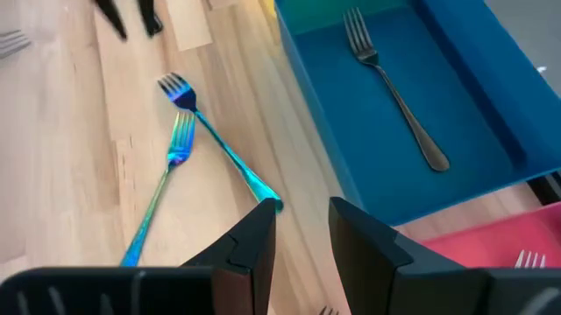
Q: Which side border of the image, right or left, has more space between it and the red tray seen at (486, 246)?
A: left
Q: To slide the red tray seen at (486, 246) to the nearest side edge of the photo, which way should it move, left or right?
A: right
